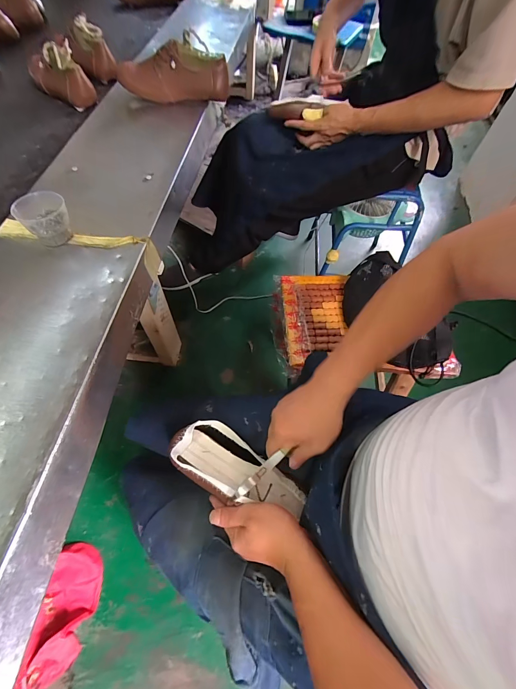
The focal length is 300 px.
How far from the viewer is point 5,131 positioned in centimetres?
62.1

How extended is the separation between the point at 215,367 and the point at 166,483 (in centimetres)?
61.5

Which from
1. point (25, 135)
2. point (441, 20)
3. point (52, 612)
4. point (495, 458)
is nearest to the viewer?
point (495, 458)

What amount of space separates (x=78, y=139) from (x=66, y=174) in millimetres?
96

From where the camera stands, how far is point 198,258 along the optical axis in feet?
3.791

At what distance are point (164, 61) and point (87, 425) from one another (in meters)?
0.687

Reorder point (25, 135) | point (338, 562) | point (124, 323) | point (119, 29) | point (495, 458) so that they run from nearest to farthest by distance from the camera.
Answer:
point (495, 458), point (338, 562), point (124, 323), point (25, 135), point (119, 29)

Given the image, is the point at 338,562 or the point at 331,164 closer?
the point at 338,562

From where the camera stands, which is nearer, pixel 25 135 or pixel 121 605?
pixel 25 135

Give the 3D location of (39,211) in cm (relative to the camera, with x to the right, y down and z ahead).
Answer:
(-30.8, -18.8, 42.4)

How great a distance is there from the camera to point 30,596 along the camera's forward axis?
0.262 meters

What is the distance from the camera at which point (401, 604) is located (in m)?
0.265

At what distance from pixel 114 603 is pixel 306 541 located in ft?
2.315

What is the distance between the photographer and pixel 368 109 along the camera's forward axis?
0.688 metres

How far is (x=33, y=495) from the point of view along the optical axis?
27.7cm

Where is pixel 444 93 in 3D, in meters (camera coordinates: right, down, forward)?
(0.355, -0.479, 0.591)

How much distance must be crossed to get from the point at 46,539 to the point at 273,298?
623 mm

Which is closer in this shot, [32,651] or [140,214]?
[140,214]

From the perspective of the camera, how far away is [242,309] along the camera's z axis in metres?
1.180

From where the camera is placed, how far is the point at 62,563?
0.760 metres

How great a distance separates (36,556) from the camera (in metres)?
0.270

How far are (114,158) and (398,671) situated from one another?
77.9cm

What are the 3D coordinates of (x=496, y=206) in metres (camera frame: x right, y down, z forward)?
(0.943, -0.546, 1.225)
